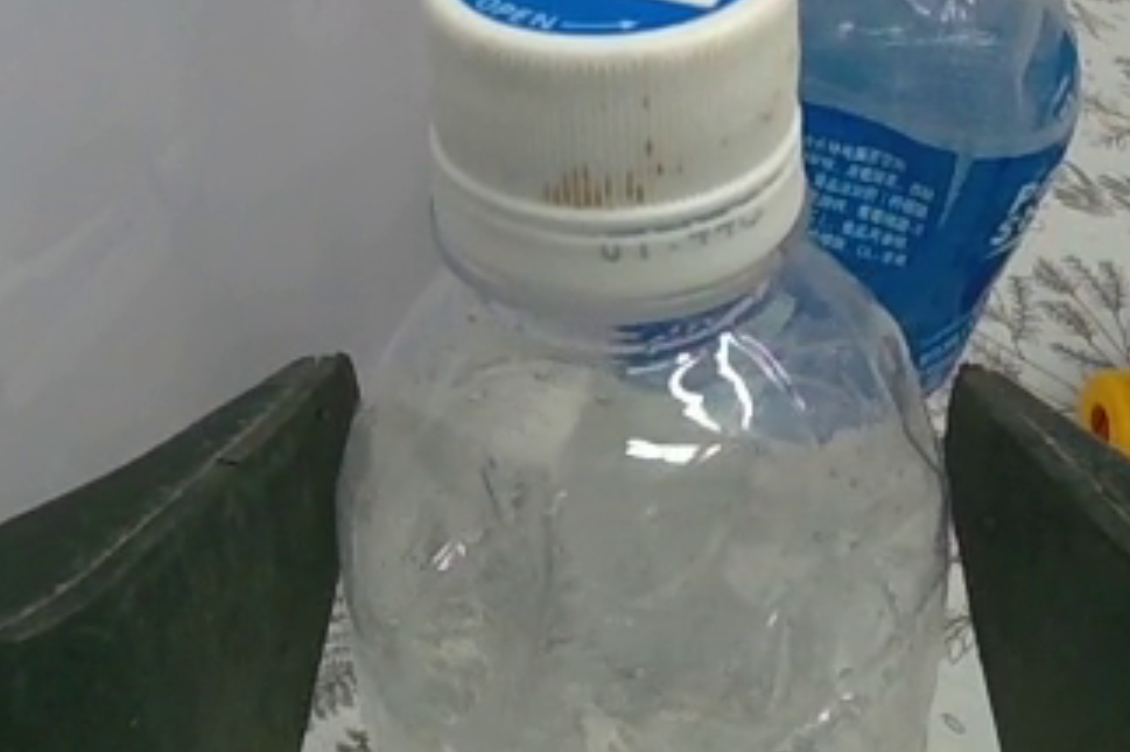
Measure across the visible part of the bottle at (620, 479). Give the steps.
Real size: about 6.0 cm
Edge pixels: (344, 479), (939, 479)
Apparent size = 939 - 344 = 595 px
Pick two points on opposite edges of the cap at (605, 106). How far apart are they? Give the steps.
Real size: about 3.0 cm
Edge pixels: (432, 113), (795, 100)
Apparent size = sqrt((795 - 432)^2 + (113 - 100)^2) = 363 px
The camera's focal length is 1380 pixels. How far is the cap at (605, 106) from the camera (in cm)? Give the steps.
Depth = focal length * real size / apparent size = 1380 * 3.0 / 363 = 11.4 cm
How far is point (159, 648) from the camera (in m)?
0.096
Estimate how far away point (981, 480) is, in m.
0.135
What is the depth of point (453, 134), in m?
0.113
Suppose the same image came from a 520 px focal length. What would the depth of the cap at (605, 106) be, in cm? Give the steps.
Depth = focal length * real size / apparent size = 520 * 3.0 / 363 = 4.3 cm
